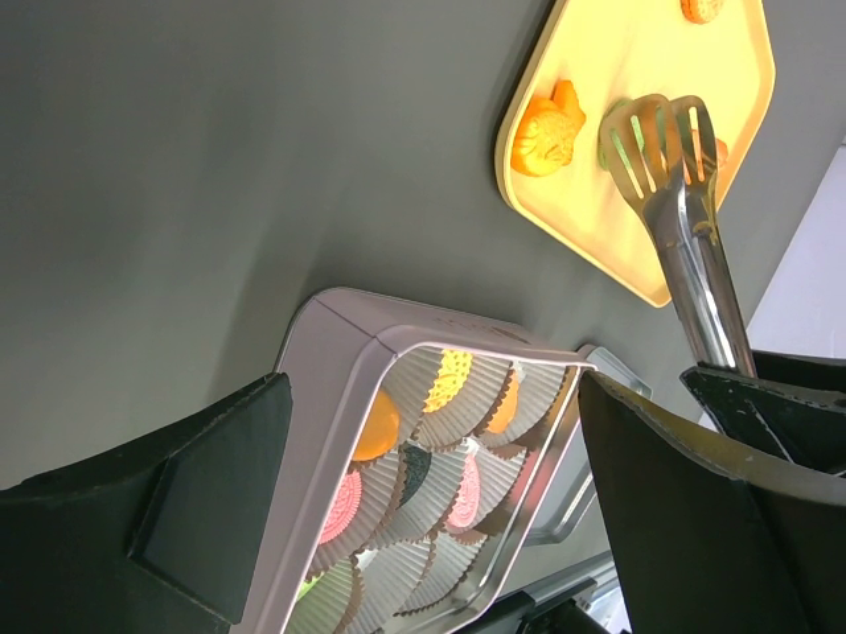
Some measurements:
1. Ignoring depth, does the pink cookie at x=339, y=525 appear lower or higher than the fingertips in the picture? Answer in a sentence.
In the picture, the pink cookie at x=339, y=525 appears lower than the fingertips.
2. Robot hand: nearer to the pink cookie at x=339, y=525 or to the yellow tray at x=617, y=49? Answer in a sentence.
My pick is the pink cookie.
